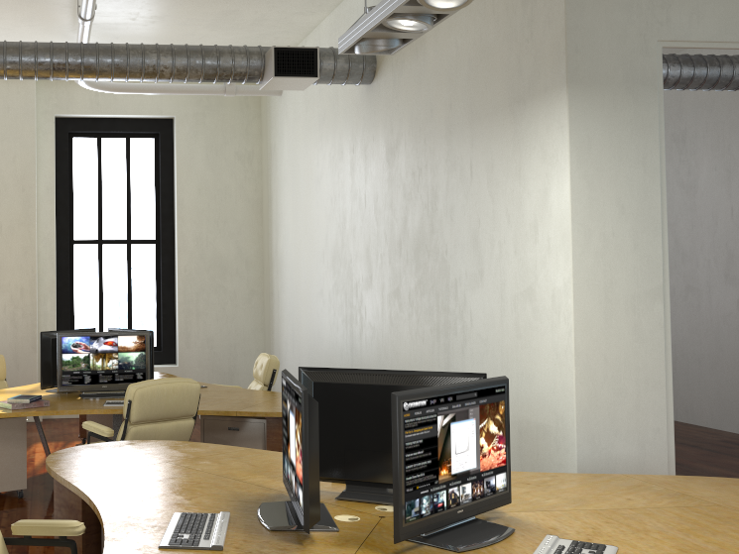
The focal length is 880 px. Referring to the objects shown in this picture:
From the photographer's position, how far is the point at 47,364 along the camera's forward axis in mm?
7275

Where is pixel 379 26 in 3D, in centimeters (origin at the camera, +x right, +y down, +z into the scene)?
(4, -121, 439)

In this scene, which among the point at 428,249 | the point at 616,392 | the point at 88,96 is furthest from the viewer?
the point at 88,96

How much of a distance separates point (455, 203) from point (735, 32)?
190cm

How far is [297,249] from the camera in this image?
1027 cm

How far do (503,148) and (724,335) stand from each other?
6245 millimetres

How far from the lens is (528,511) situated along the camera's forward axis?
3.84 metres

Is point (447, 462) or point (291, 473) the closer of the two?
point (447, 462)

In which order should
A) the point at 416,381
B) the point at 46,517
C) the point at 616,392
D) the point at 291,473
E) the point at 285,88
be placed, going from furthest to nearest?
the point at 285,88, the point at 46,517, the point at 616,392, the point at 416,381, the point at 291,473

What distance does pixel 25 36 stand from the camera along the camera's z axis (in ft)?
29.4

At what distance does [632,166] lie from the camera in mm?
5437

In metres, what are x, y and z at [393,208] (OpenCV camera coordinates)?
(0.18, -0.57, 7.62)

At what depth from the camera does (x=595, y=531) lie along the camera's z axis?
3582 mm

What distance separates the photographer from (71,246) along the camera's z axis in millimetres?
11160

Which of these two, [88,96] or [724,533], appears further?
[88,96]

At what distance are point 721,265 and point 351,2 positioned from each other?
5.43 meters

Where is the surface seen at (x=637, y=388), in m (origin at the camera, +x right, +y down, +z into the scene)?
(1.43, 0.62, 5.42)

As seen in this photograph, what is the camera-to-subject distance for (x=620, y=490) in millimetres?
4330

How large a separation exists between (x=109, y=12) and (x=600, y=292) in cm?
557

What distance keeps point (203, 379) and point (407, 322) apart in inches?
190

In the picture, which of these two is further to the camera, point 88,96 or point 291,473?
point 88,96

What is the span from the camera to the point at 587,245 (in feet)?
17.5

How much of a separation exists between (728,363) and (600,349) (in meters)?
6.41
